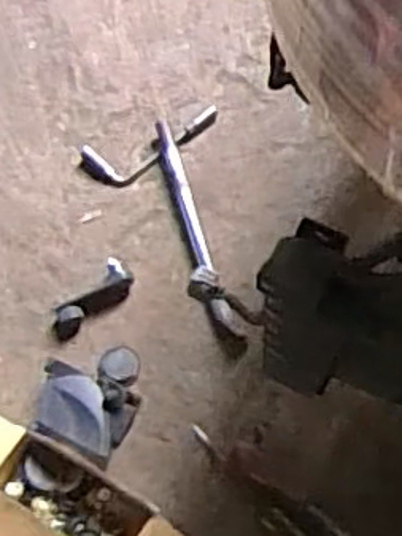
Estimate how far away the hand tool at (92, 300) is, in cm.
108.9
